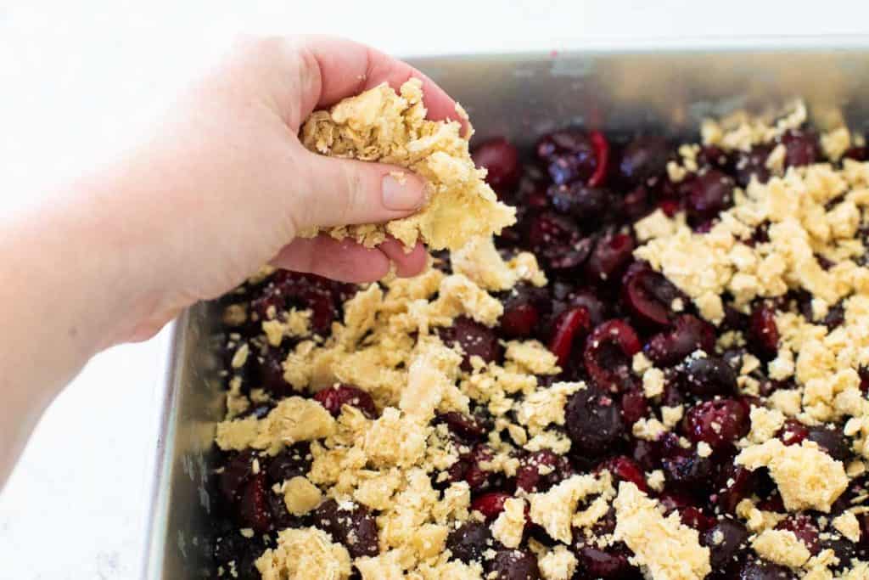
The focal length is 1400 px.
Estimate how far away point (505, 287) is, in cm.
49.0
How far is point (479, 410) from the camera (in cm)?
46.4
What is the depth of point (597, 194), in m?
0.52
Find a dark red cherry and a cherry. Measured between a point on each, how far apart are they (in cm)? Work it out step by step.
Dark red cherry: at (611, 354), depth ≈ 48.2 cm
Cherry: at (557, 241), depth ≈ 51.8 cm
Offset across the image ≈ 4.3 cm
Depth offset = 51.8 - 48.2 = 3.6 cm
Distance = √(offset across the image² + depth offset²) = √(4.3² + 3.6²) = 5.6 cm
